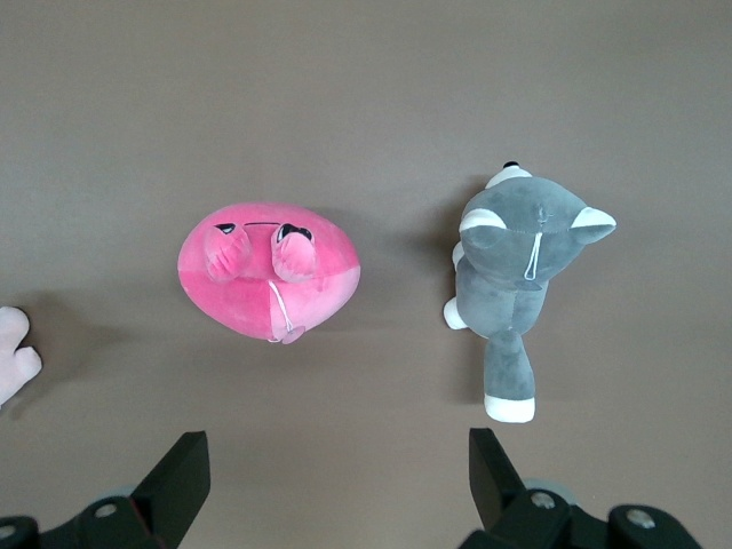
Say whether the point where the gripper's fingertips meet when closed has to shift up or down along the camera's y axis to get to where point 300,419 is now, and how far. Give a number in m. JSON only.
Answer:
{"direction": "down", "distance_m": 0.127}

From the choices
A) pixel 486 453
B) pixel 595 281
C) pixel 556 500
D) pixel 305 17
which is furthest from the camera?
pixel 595 281

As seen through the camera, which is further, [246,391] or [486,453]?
[246,391]

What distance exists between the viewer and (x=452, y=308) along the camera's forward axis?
1.787 ft

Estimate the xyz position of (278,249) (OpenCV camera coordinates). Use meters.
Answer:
(-0.075, -0.022, 0.367)

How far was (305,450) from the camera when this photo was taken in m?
0.581

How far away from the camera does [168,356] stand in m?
0.566

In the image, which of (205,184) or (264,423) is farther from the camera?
(264,423)

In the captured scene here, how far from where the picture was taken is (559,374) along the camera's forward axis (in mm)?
572

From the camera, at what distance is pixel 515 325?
18.72 inches

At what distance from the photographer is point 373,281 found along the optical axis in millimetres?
557

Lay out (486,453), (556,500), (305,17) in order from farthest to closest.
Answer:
1. (305,17)
2. (486,453)
3. (556,500)

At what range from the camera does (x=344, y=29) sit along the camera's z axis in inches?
20.55

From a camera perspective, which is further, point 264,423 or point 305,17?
point 264,423

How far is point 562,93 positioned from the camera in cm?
53.2

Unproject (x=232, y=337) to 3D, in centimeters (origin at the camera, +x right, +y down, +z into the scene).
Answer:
(-17.4, 7.9, 56.4)

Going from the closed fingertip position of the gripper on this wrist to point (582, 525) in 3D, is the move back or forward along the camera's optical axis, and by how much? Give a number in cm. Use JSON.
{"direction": "back", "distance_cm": 6.3}

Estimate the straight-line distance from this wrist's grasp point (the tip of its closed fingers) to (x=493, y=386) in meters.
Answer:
0.340

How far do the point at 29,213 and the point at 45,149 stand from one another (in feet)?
0.268

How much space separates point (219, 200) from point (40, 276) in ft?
0.812

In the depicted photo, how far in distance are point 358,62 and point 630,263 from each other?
0.420 metres

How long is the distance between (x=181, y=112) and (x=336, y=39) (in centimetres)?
20.7

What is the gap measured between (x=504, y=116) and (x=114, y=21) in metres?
0.479

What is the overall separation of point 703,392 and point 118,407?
767 millimetres

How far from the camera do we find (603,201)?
1.796ft

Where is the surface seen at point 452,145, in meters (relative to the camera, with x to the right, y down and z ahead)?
(0.102, -0.159, 0.538)

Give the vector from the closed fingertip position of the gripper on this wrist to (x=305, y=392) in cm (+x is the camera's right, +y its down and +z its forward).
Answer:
(-7.1, 9.1, 40.8)
